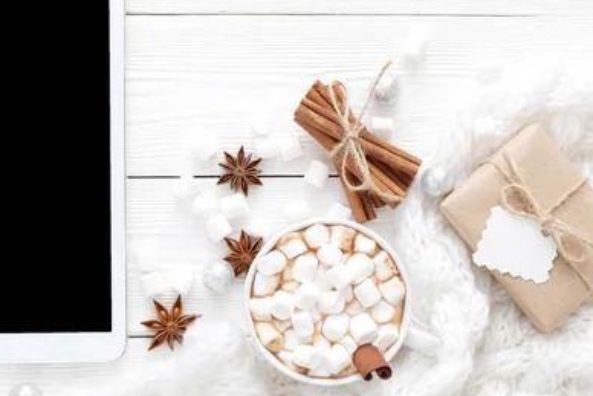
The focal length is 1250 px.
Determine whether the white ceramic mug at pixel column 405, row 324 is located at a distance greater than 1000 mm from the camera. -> Nope.
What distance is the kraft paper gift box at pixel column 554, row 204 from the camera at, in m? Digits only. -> 0.587
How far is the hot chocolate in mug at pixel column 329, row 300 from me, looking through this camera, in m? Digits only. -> 0.573
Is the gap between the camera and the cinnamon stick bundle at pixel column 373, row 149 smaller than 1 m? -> Yep.
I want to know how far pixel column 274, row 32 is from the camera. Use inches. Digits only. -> 23.8
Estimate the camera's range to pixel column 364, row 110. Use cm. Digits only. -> 59.8
